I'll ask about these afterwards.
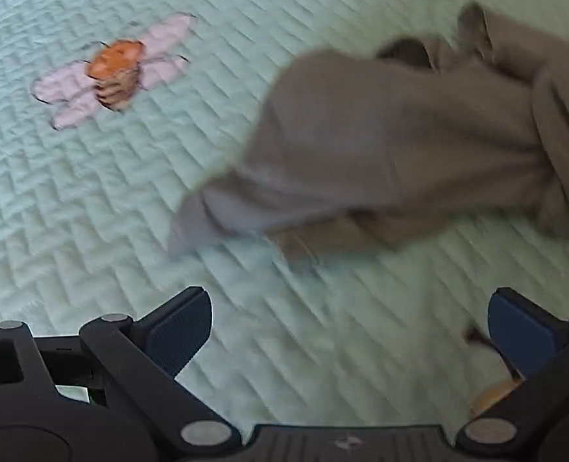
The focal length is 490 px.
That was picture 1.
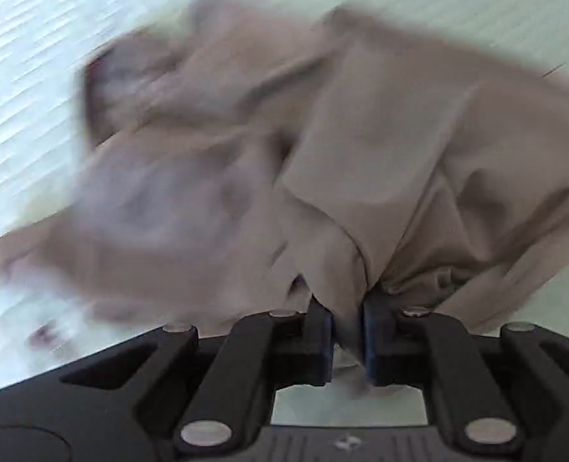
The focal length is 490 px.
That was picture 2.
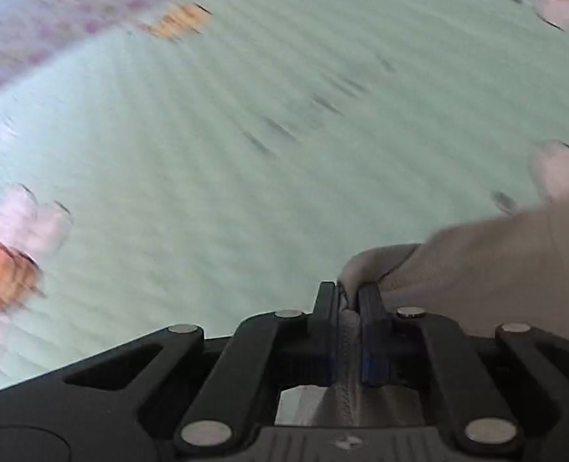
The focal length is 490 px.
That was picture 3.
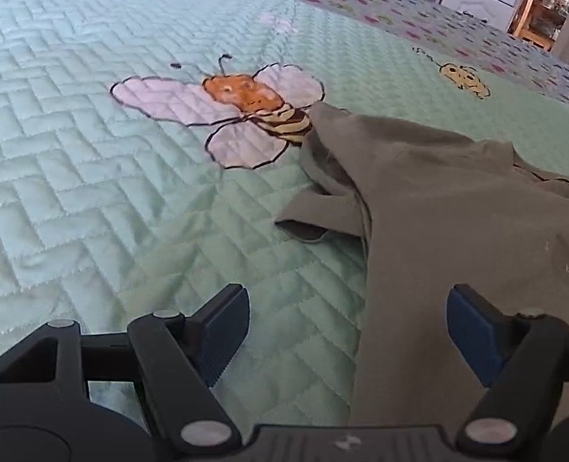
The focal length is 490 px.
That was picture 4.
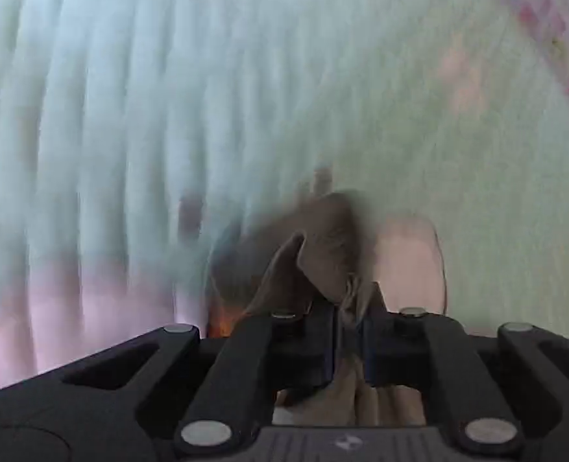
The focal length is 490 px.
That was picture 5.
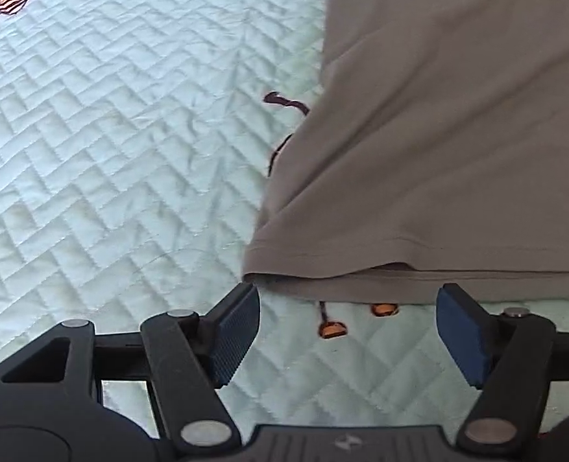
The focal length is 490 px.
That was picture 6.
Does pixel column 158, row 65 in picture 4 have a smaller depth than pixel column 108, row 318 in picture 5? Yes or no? no
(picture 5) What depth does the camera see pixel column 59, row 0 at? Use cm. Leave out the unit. 16.5
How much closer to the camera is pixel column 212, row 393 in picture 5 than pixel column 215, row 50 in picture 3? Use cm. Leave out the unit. 34.0
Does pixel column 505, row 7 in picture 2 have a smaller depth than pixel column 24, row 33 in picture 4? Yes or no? no
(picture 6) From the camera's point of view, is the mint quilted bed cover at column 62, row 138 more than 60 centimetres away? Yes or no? no
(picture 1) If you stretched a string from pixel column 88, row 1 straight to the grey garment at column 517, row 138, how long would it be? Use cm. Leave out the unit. 40.5
